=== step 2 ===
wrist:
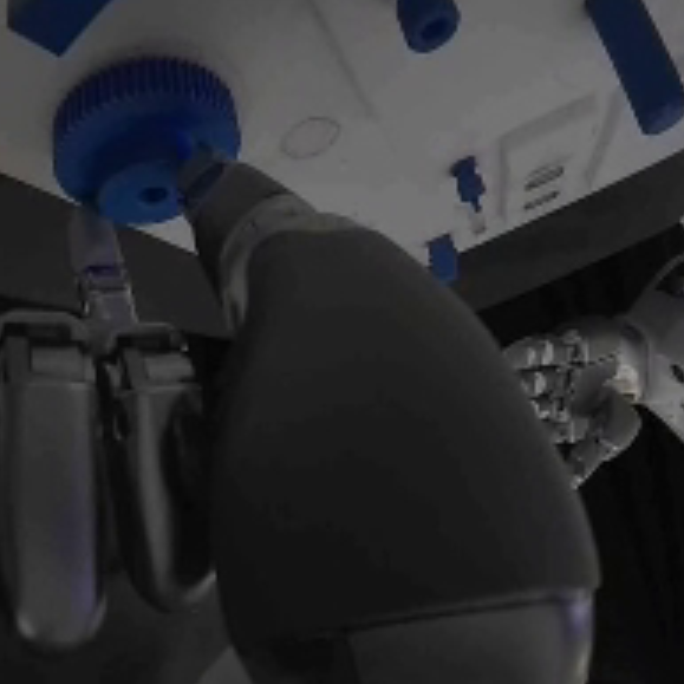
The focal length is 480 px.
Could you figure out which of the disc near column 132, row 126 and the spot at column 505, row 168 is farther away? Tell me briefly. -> The spot at column 505, row 168 is more distant.
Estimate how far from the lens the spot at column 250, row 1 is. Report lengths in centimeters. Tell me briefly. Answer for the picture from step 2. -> Its depth is about 10.5 centimetres.
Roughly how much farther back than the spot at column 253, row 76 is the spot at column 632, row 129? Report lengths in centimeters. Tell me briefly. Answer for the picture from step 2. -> The spot at column 632, row 129 is farther by 11.7 centimetres.
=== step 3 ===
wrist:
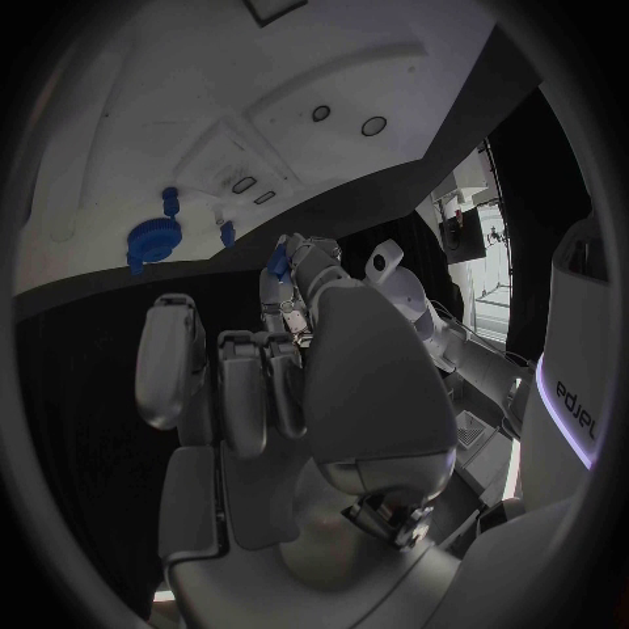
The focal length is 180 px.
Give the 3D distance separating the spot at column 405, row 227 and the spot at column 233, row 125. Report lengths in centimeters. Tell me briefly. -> The distance is about 144.9 centimetres.
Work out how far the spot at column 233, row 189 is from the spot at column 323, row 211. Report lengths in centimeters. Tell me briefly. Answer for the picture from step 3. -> Roughly 20.2 centimetres in a straight line.
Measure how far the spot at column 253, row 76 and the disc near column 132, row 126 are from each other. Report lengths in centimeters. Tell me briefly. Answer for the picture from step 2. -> About 3.9 centimetres.
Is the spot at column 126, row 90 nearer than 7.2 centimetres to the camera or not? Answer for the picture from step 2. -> no
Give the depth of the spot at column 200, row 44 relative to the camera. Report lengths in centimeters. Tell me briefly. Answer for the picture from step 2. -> Roughly 11.1 centimetres.
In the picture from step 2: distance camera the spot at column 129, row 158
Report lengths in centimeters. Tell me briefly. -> It's 11.7 centimetres away.
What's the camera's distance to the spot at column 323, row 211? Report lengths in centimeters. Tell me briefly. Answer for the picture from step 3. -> Roughly 30.5 centimetres from the viewpoint.
